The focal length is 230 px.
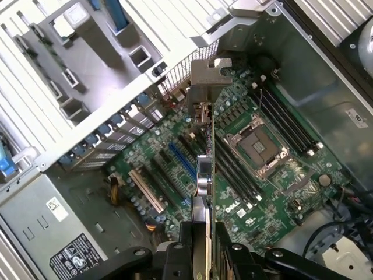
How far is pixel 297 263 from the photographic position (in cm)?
8.7

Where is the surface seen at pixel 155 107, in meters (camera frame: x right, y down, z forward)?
(-0.043, -0.049, 0.320)

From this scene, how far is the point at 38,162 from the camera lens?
252 millimetres

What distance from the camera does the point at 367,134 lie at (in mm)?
282

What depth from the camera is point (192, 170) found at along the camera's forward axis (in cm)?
39.2

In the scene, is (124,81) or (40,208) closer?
(40,208)

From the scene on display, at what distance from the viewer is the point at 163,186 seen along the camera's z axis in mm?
397

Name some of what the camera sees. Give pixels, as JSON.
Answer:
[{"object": "gpu", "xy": [203, 174]}]

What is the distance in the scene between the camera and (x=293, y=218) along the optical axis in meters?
0.380

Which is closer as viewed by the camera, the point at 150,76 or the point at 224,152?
the point at 150,76

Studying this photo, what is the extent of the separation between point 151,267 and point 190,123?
0.324m

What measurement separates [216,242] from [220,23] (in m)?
0.253

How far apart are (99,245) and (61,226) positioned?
0.047 meters

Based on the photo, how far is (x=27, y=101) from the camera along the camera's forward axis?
1.450ft

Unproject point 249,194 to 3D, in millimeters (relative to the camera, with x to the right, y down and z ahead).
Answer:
(107, 87, 385)

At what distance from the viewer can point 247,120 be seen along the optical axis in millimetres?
399

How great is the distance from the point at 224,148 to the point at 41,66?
378mm

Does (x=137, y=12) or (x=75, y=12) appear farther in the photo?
(x=137, y=12)
